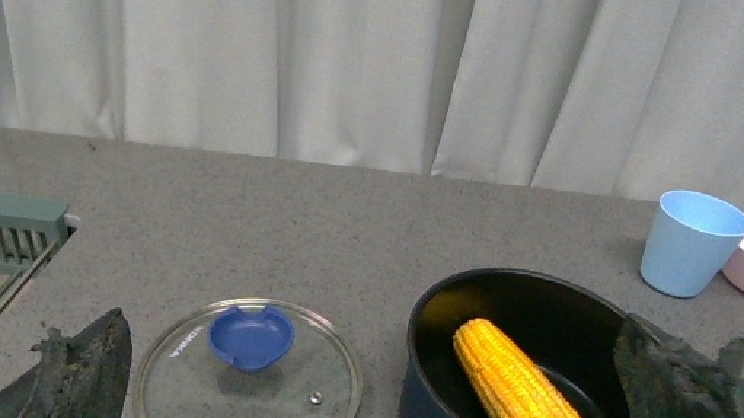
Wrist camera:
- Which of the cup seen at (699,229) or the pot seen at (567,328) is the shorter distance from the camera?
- the pot
